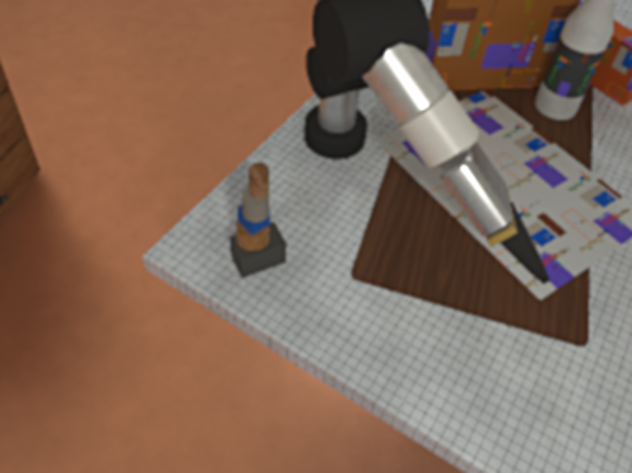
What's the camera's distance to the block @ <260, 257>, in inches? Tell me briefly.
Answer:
Depth: 27.1 inches.
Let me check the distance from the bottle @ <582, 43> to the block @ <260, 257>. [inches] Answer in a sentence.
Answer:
I'd say 19.6 inches.
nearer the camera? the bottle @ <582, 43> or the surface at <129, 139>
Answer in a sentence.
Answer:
The bottle @ <582, 43> is nearer the lens.
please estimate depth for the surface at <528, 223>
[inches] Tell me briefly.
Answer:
30.4 inches from the camera.
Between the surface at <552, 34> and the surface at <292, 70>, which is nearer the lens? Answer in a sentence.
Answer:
The surface at <552, 34> is closest.
